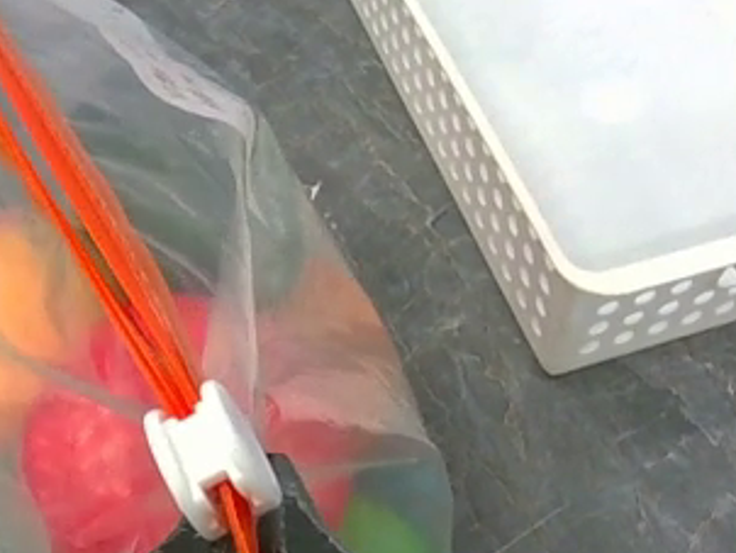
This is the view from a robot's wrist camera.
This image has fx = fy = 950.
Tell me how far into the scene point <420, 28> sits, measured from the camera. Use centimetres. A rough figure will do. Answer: 41 cm
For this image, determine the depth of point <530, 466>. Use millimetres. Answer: 384 mm
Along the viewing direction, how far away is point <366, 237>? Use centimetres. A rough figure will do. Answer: 45 cm
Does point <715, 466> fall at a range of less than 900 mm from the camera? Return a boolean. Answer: True
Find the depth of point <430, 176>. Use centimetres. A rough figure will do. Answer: 47 cm
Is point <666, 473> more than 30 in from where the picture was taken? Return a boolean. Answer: False
